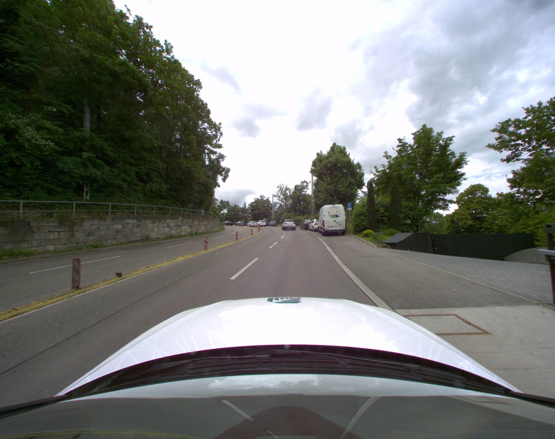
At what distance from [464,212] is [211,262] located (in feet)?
120

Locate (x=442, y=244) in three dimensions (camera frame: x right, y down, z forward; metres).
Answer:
(11.92, 1.89, 15.35)

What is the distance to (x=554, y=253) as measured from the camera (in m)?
3.15

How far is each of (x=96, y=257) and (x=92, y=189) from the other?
686 centimetres

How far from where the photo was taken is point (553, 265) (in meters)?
3.30

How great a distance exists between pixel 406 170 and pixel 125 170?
22121mm

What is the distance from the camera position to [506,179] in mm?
19138

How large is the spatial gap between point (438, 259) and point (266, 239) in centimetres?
1129

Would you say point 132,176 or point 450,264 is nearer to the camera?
point 450,264

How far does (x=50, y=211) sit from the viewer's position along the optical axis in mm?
10093

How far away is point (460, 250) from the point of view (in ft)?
48.3

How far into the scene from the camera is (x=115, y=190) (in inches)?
583

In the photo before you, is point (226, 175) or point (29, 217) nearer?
point (29, 217)

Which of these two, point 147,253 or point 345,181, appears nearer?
point 147,253

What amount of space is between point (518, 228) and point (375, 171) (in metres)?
11.1

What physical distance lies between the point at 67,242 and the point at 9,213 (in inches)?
94.7

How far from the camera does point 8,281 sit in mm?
5278

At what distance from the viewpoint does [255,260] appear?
7.77 metres

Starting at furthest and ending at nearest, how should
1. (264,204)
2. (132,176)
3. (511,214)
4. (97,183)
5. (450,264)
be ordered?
(264,204), (511,214), (132,176), (97,183), (450,264)

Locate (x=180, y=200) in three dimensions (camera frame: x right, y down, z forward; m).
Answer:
(-11.70, -2.09, 24.16)

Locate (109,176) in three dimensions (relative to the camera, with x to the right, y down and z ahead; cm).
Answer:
(-1139, -274, 1374)

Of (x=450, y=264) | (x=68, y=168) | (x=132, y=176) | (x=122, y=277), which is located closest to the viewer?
(x=122, y=277)

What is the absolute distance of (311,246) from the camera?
11.6 metres
